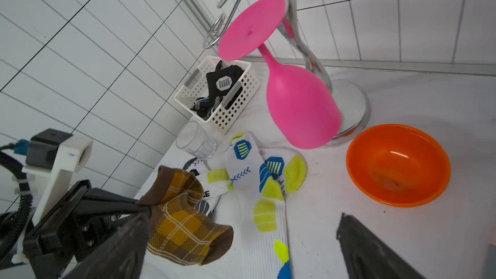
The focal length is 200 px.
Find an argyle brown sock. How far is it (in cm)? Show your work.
Position in the image: (188, 239)
Opposite edges: (152, 186), (207, 263)
Apparent size = sqrt((207 - 152)^2 + (263 - 186)^2) = 95 px
Real size ≈ 13.1 cm
Depth = focal length * real size / apparent size = 200 * 13.1 / 95 = 27.6 cm
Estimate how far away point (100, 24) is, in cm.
57.4
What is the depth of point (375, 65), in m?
0.449
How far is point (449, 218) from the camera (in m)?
0.250
